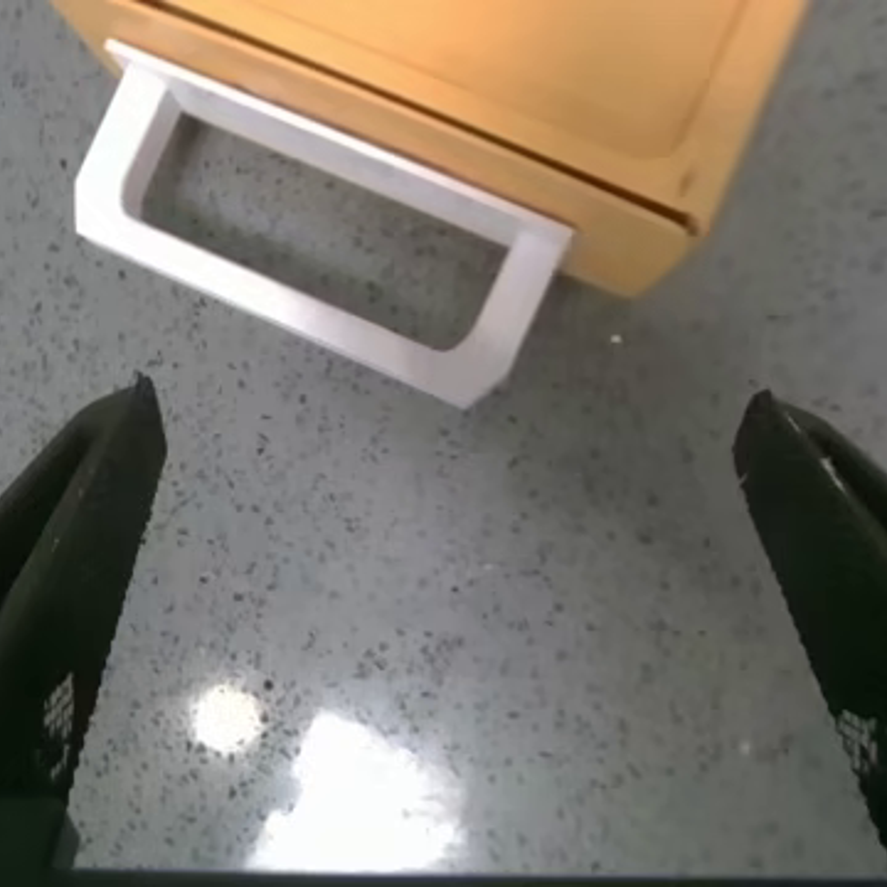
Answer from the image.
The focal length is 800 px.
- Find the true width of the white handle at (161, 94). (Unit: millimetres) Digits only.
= 57
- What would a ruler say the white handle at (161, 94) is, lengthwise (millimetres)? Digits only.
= 145
